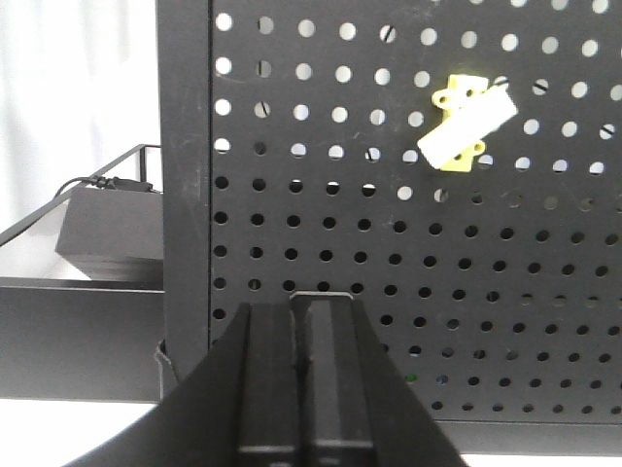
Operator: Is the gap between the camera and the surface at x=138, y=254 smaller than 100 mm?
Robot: no
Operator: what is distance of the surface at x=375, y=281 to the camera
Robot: Depth: 219 mm.
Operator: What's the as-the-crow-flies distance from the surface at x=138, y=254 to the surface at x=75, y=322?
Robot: Best guess: 49 mm.
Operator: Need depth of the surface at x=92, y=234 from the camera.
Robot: I'd say 259 mm.
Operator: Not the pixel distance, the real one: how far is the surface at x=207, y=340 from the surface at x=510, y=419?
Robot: They're about 159 mm apart.
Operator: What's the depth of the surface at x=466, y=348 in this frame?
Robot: 231 mm from the camera.
